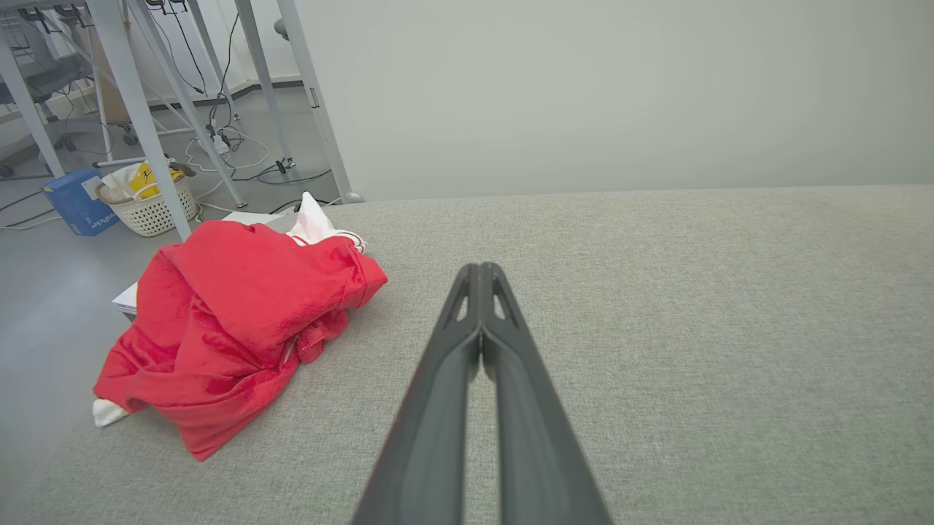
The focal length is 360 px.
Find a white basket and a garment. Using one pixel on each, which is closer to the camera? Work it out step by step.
White basket: pixel (149, 203), depth: about 113.1 cm
Garment: pixel (233, 321), depth: about 23.8 cm
Depths: 23.8 < 113.1
Closer to the camera: garment
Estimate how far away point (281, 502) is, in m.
0.201
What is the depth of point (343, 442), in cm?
22.3
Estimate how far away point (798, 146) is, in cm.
58.9
